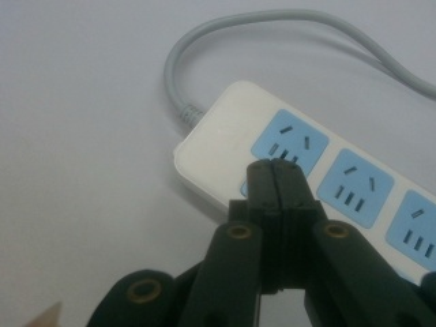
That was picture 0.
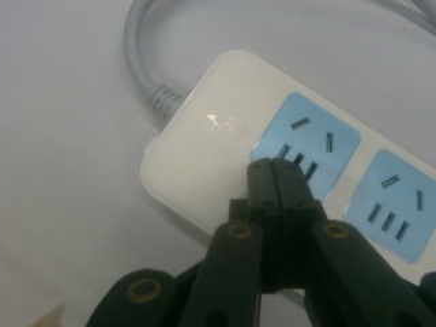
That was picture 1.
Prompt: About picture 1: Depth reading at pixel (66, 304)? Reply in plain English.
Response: 136 mm, roughly.

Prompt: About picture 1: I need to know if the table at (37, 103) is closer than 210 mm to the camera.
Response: Yep.

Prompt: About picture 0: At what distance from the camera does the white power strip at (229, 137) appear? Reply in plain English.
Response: The white power strip at (229, 137) sits about 167 mm away.

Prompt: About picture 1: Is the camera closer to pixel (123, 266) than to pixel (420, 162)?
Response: Nope.

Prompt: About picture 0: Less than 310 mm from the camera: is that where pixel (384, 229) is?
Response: Yep.

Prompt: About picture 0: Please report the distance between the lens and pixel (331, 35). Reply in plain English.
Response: I'd estimate 223 mm.

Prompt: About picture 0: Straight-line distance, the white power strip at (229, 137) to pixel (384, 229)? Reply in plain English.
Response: roughly 96 mm

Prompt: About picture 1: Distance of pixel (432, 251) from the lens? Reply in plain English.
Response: 106 mm.

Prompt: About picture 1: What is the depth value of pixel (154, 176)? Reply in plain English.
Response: Somewhere near 114 mm.

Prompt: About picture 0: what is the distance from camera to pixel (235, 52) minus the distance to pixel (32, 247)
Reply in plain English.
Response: It's 39 mm deeper.

